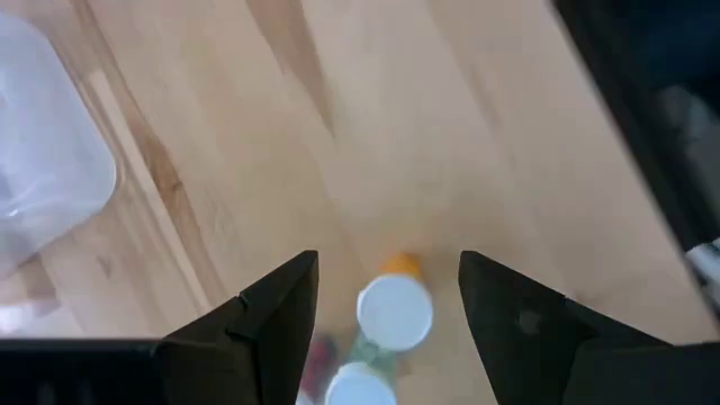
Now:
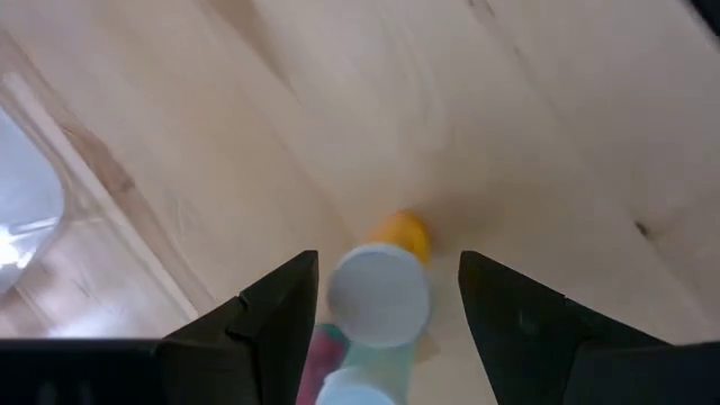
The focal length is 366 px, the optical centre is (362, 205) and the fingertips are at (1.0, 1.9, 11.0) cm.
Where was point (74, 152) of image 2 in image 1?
[135, 147]
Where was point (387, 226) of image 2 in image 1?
[392, 262]
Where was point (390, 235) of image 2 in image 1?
[399, 269]
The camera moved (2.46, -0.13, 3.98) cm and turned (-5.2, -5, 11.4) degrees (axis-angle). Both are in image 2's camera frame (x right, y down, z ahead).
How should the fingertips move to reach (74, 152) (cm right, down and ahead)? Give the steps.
Same point in image 1: (135, 147)
Lens distortion: small
Corrected for the turn = (135, 147) rotated by (5.2, 5, -11.4) degrees = (165, 158)
Disparity in x = 165 − 74 = 91 px
Pixels from centre = 165 − 362 = -197 px
Depth = (focal length × move right − pixels from centre × move ahead) ÷ disparity = (366 × 2.46 − (-197) × 3.98) ÷ 91 = (900.36 − (-784.06)) ÷ 91 = 1684.42 ÷ 91 = 18.5 cm
Right of the camera ≈ -14.8 cm
Down from the camera ≈ -2.7 cm
Offset = (right, down, depth) − fingertips = (-14.8, -2.7, 18.5) − (1.0, 1.9, 11.0) = (-15.8, -4.6, 7.5) cm
Between the fingers? no
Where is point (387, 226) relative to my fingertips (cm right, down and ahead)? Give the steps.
Same point in image 1: (392, 262)
Lens distortion: small
Corrected for the turn = (392, 262) rotated by (5.2, 5, -11.4) degrees = (431, 219)
Disparity in x = 431 − 387 = 44 px
Pixels from centre = 431 − 362 = 69 px
Depth = (focal length × move right − pixels from centre × move ahead) ÷ disparity = (366 × 2.46 − 69 × 3.98) ÷ 44 = (900.36 − 274.62) ÷ 44 = 625.74 ÷ 44 = 14.2 cm
Right of the camera = (x − centre x) × depth ÷ focal length = (387 − 362) × 14.2 ÷ 366 = 1.0 cm
Down from the camera = (y − centre y) × depth ÷ focal length = (226 − 205) × 14.2 ÷ 366 = 0.8 cm
Offset = (right, down, depth) − fingertips = (1.0, 0.8, 14.2) − (1.0, 1.9, 11.0) = (0.0, -1.1, 3.2) cm
Between the fingers? no
